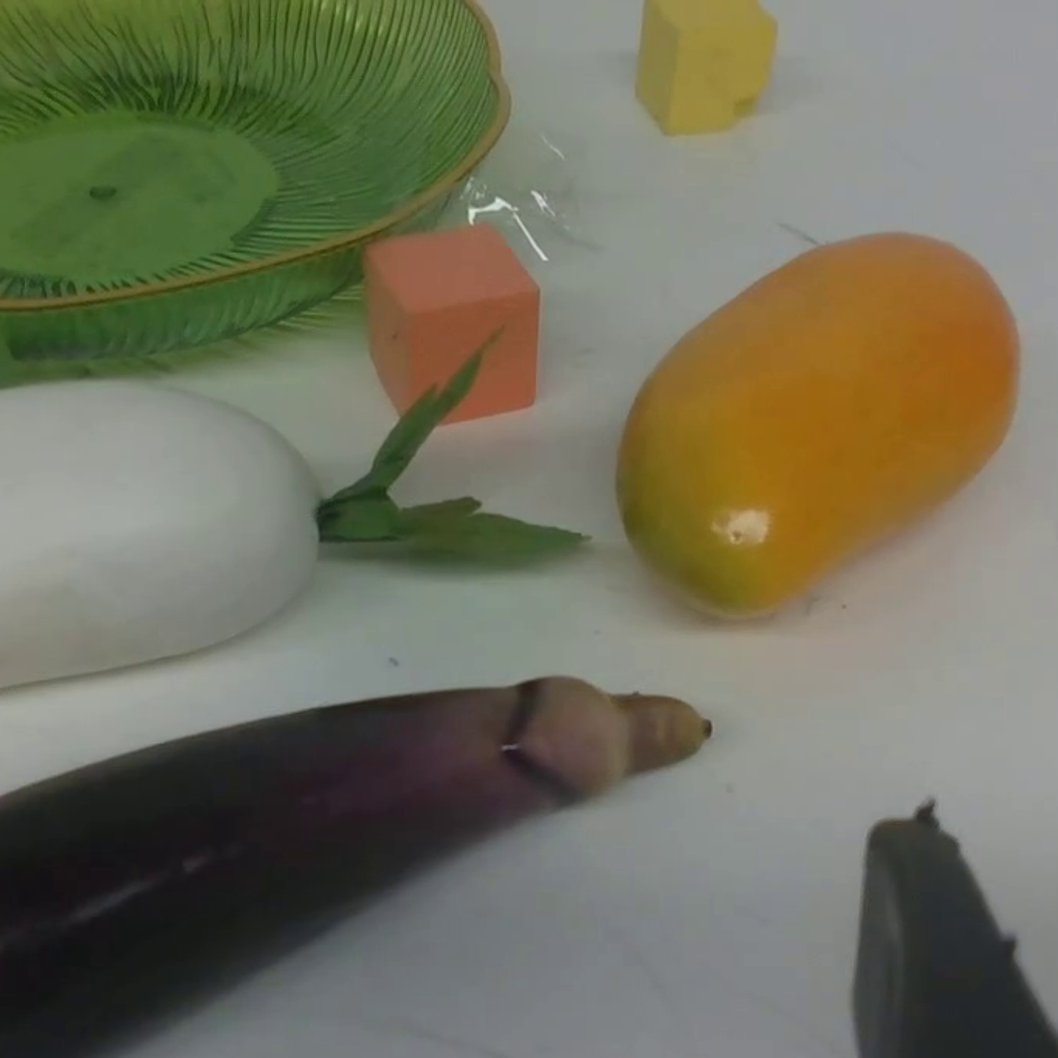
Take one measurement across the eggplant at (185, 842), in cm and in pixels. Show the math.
Real size ≈ 3.9 cm
Endpoints: (138, 751), (252, 972)
Size in the image = √((252 − 138)² + (972 − 751)²) = 249 px
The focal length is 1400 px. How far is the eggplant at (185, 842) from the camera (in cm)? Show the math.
Depth = focal length × real size ÷ size in the image = 1400 × 3.9 ÷ 249 = 21.9 cm
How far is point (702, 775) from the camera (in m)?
0.274
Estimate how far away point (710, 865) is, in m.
0.258
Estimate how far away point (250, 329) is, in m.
0.367
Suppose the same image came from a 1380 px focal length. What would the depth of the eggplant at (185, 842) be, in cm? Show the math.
Depth = focal length × real size ÷ size in the image = 1380 × 3.9 ÷ 249 = 21.6 cm
